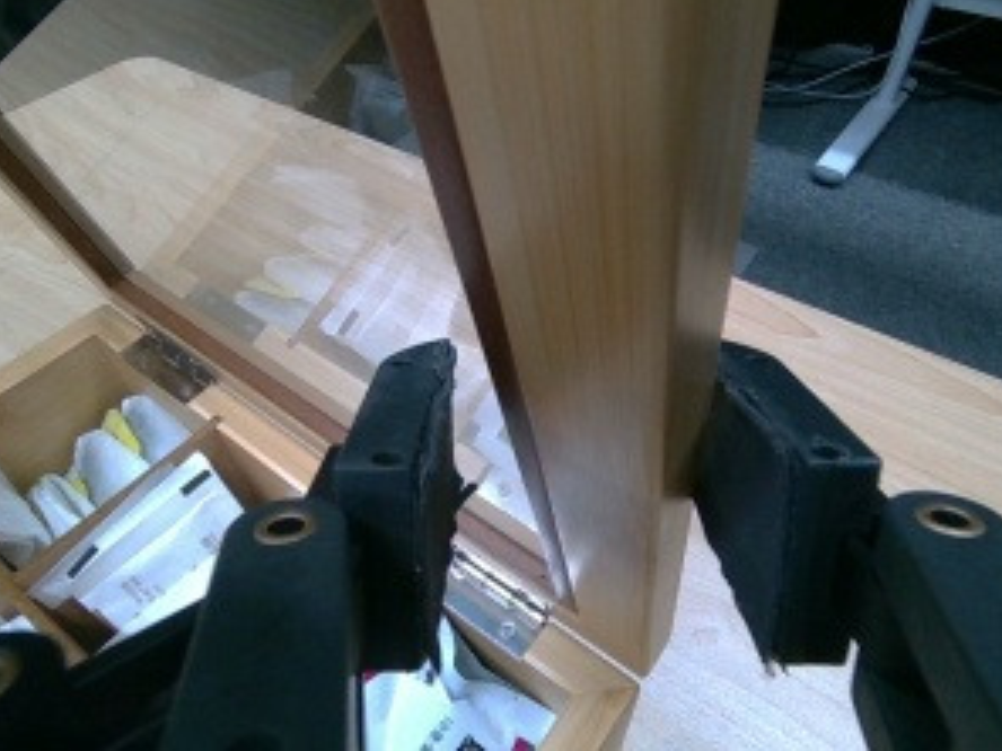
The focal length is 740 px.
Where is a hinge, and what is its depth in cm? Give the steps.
Pixel: (492, 603)
Endpoints: (474, 623), (505, 579)
Size in pixels = sqrt((505 - 474)**2 + (623 - 579)**2) = 54 px
Physical size ~ 1.4 cm
Depth = focal length * physical size / size in pixels = 740 * 1.4 / 54 = 19.2 cm
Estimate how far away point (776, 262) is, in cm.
139.5
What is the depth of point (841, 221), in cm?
147.5
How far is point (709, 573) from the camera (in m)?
0.273
